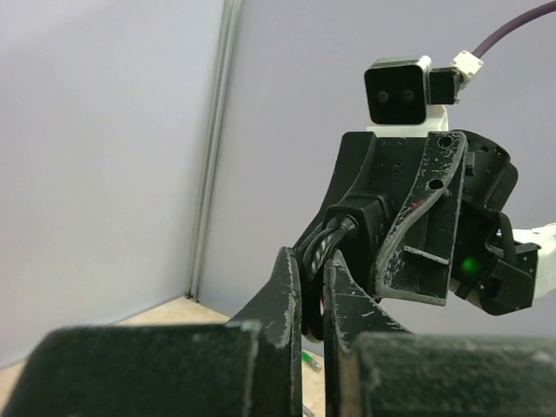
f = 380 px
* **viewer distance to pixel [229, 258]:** 100 cm
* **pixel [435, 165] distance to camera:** 20 cm
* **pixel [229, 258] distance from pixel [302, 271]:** 90 cm
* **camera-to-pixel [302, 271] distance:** 12 cm
